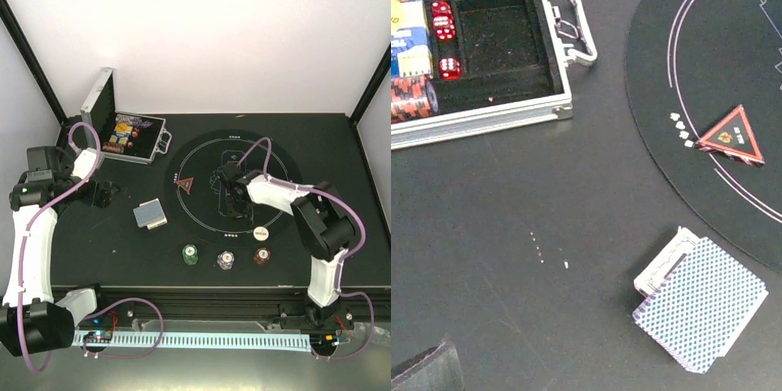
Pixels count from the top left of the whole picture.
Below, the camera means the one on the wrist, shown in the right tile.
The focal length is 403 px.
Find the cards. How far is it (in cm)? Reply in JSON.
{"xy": [701, 302], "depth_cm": 30.6}
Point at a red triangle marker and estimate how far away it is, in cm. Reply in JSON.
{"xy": [733, 137], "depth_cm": 38.6}
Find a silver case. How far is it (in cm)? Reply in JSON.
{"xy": [466, 122], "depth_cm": 35.0}
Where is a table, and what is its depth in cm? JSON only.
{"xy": [517, 290], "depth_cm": 33.0}
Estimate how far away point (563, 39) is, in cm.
41.2
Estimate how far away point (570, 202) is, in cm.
36.0
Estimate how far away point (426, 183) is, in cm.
35.4
